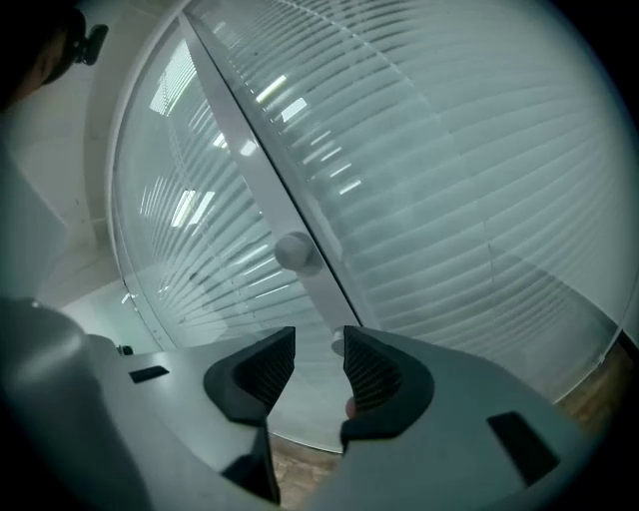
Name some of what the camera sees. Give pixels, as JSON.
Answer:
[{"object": "knob", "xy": [296, 250]}]

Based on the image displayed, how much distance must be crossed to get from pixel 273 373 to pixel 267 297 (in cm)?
14.3

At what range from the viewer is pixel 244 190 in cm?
16.6

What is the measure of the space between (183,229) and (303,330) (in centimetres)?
28.2

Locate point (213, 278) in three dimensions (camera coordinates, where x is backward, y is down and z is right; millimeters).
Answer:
(-238, 47, -193)

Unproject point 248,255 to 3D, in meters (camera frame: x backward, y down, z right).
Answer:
(-0.197, 0.004, -0.099)

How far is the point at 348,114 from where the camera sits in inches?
4.04

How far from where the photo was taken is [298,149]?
12.5 cm

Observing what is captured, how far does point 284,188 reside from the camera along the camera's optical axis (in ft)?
0.415

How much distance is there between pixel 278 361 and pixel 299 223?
10.1cm

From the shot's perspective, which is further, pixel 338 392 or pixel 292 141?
pixel 338 392

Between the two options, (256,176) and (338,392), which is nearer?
(256,176)

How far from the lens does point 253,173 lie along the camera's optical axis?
0.127 m

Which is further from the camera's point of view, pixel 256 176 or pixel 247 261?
pixel 247 261

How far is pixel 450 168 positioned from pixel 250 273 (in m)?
0.262

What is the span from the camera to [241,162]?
124 mm

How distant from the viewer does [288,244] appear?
0.116 m

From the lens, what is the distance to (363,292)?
15.5 cm
